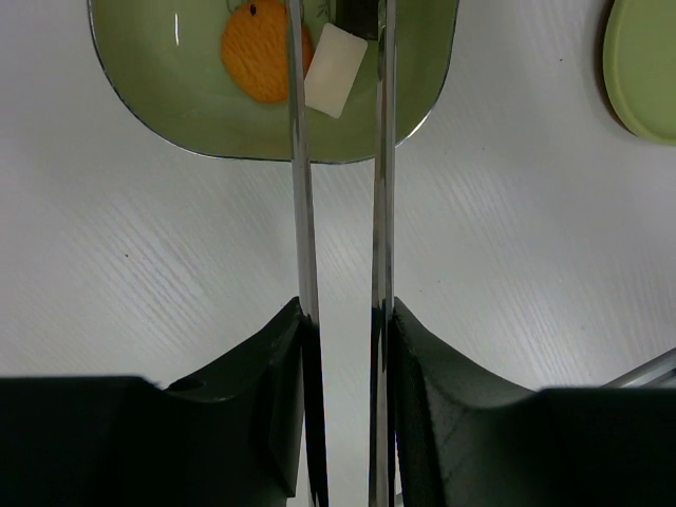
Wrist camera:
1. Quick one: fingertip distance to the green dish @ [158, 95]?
~12.2 centimetres
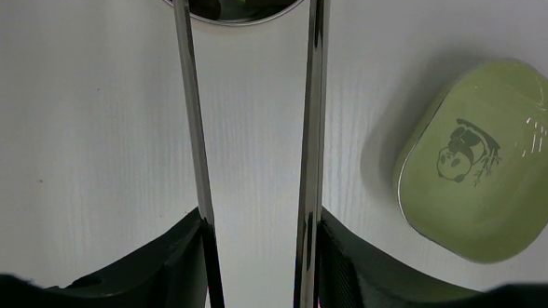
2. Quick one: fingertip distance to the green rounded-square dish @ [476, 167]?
~24.6 centimetres
